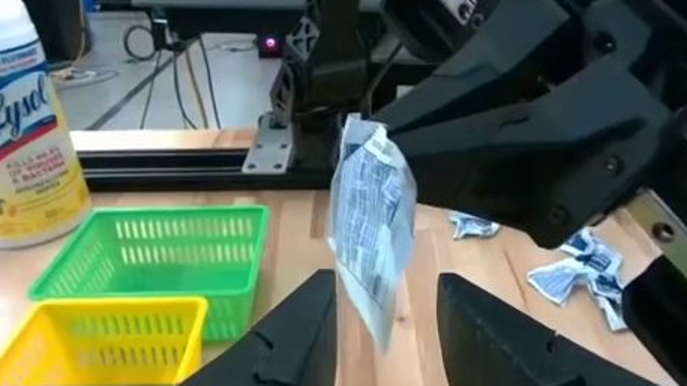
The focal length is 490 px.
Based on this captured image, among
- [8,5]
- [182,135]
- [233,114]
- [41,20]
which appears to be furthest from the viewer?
[41,20]

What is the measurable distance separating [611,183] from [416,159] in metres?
0.055

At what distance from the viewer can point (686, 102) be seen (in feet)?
0.449

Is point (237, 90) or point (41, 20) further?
point (41, 20)

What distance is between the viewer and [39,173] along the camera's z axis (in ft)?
1.461

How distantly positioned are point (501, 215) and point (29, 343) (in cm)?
29.4

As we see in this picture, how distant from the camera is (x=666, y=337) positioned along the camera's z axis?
0.142 metres

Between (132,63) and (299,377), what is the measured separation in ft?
14.434

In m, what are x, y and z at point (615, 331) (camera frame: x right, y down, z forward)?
(0.204, 0.103, 0.357)

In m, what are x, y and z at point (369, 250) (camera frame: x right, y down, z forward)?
(0.006, 0.013, 0.112)

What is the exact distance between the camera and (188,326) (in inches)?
12.57

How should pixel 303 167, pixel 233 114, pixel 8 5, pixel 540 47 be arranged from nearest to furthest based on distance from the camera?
pixel 540 47
pixel 8 5
pixel 303 167
pixel 233 114

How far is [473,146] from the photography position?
4.84 inches

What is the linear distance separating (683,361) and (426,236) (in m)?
0.333

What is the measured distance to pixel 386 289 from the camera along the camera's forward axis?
0.364 feet

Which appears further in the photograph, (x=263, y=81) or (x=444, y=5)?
(x=263, y=81)

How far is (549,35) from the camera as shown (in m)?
0.135

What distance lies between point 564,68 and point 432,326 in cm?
25.8

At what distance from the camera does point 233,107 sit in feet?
9.843

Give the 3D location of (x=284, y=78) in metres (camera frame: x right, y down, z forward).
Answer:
(-0.060, -0.116, 0.501)

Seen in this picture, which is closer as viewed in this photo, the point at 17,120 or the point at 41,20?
the point at 17,120

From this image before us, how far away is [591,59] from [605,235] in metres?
0.381

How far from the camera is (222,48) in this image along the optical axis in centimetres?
420.9
